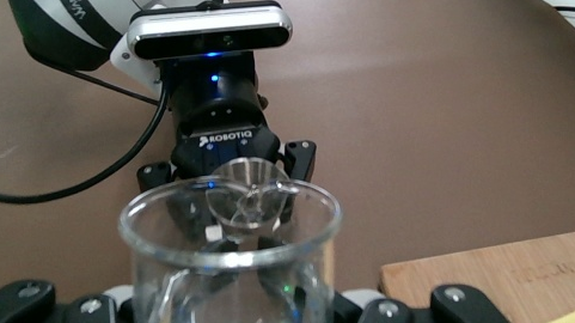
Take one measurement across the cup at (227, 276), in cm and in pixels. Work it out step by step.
Physical size: about 5.1 cm
Opposite edges: (133, 276), (334, 276)
Size in the image = 334 - 133 = 201 px
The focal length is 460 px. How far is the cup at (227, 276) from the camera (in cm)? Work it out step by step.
Depth = focal length * physical size / size in the image = 460 * 5.1 / 201 = 11.7 cm
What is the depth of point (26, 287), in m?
0.106
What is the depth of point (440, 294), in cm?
10.7
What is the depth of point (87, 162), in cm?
48.5
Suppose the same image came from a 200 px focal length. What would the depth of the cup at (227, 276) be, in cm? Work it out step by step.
Depth = focal length * physical size / size in the image = 200 * 5.1 / 201 = 5.1 cm
